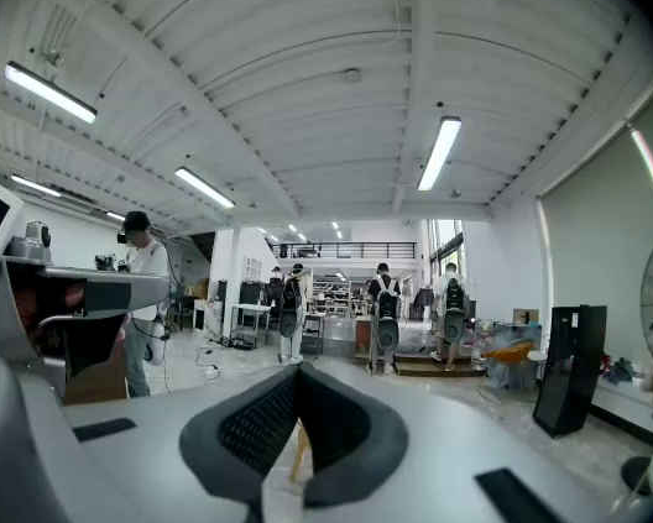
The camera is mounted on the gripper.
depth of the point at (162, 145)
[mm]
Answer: Roughly 1633 mm from the viewpoint.
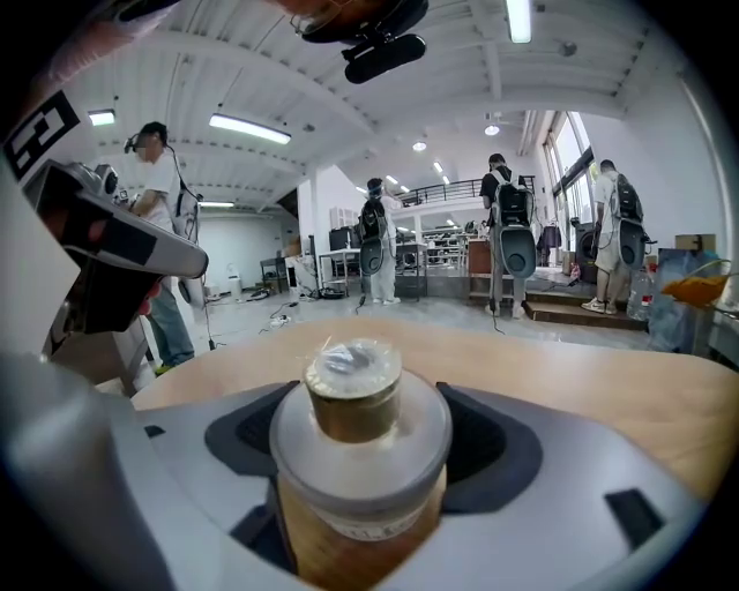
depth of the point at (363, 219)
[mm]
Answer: Roughly 1945 mm from the viewpoint.
